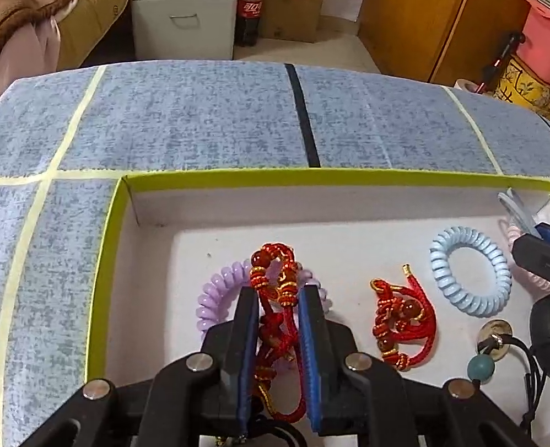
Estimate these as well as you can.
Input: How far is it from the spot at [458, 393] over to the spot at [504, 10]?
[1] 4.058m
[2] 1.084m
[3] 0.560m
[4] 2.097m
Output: 2
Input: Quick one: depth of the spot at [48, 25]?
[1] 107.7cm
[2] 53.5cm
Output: 2
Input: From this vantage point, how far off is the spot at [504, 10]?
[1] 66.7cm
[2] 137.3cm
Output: 1
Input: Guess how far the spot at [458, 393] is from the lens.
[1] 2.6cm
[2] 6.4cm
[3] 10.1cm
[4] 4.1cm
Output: 2
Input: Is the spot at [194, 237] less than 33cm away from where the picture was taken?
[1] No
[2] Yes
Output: 2
